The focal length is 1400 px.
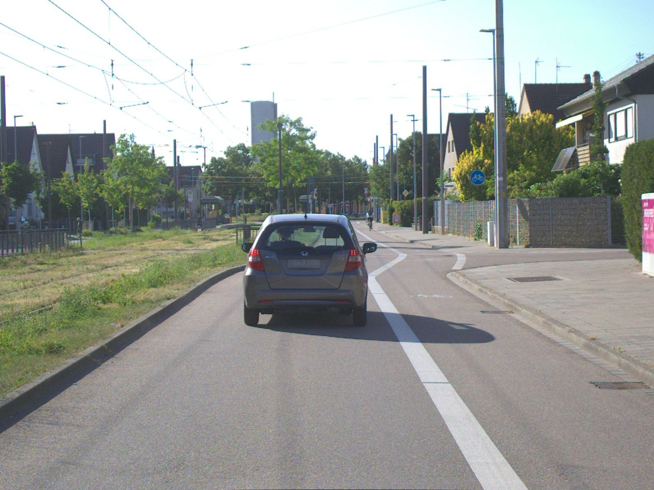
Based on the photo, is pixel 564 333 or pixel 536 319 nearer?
pixel 564 333

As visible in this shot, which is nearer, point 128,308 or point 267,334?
point 267,334

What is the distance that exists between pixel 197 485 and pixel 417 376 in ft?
18.8

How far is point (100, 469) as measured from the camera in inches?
340

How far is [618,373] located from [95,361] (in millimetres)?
5231

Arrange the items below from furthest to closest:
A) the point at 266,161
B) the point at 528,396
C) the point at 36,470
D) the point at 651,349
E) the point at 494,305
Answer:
the point at 266,161
the point at 494,305
the point at 651,349
the point at 528,396
the point at 36,470

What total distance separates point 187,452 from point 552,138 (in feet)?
235

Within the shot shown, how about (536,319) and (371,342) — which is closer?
(371,342)

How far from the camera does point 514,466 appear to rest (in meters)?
8.89

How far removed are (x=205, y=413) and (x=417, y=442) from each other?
1.98 metres

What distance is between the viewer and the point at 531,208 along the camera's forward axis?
179ft

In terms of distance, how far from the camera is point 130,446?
9.48m

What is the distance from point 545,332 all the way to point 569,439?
8581 mm

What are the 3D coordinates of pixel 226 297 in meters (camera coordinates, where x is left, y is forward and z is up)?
(1.80, 25.22, -0.94)

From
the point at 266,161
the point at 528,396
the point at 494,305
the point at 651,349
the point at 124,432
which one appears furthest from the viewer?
the point at 266,161

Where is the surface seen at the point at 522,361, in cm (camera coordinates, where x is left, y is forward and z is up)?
(-209, 1495, -124)

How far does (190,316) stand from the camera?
2102cm

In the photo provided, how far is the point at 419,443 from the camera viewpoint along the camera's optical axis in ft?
31.9

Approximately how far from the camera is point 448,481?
844 cm

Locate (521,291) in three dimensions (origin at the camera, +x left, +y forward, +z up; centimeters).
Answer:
(-349, 2516, -84)

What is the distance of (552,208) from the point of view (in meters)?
53.0

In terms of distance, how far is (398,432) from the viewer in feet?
33.3

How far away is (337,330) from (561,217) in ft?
115
